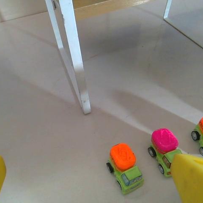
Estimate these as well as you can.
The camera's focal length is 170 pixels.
the shelf leg near (76, 63) lateral offset from jaws (mm; count left as positive):
+12
gripper advance to level with the shelf leg near (76, 63) (mm):
126
